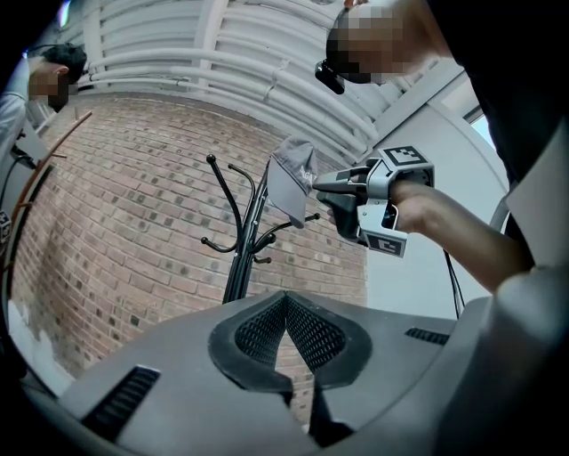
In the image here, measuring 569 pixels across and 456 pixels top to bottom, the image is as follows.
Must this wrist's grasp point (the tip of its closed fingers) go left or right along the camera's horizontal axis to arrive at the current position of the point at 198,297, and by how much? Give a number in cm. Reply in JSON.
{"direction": "left", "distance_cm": 36.0}

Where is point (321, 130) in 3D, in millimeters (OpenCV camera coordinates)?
(356, -889, 1065)

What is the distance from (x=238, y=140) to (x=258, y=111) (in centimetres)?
45.9

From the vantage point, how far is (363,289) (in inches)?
34.25

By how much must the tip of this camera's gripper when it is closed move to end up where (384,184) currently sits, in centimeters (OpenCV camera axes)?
(11.9, -10.5, 3.0)

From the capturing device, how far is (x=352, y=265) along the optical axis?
898mm

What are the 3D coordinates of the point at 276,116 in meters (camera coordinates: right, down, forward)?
(-0.053, -0.986, 1.004)

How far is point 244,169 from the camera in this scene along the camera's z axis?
0.78 meters

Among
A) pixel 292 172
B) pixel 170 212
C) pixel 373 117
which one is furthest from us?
pixel 373 117

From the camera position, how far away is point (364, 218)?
157 mm

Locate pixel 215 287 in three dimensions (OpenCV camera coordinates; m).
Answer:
(-0.289, 0.261, 0.514)

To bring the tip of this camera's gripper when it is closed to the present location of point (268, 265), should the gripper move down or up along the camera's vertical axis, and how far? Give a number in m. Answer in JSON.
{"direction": "down", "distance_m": 0.143}

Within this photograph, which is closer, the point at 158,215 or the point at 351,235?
the point at 351,235

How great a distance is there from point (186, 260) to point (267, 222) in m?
0.44

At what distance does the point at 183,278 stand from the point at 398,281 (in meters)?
1.25

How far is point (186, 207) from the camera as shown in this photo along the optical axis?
22.24 inches

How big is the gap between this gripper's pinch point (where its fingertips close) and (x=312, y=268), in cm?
68.7

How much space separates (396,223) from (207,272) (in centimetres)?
63.7

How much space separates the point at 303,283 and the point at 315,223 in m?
0.39

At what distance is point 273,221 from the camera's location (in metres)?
0.75

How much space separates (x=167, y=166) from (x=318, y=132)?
1211 millimetres

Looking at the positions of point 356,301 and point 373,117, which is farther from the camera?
point 373,117

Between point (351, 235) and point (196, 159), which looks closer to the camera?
point (351, 235)

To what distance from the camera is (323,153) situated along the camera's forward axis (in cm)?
127.2

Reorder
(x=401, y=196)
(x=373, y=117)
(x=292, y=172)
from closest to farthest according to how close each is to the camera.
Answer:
(x=401, y=196) < (x=292, y=172) < (x=373, y=117)

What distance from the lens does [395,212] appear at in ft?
0.48

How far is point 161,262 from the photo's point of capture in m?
0.45
